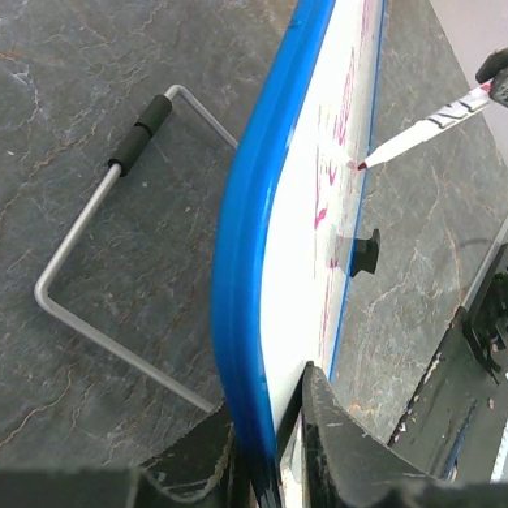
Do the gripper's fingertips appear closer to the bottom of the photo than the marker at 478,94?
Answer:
Yes.
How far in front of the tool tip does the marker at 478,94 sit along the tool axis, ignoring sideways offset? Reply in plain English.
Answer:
About 14.4 cm, forward only.
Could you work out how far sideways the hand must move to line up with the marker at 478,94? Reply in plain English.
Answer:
9.2 cm to the right, roughly.
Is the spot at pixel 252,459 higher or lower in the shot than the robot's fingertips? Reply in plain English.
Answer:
In the shot, the spot at pixel 252,459 appears lower than the robot's fingertips.
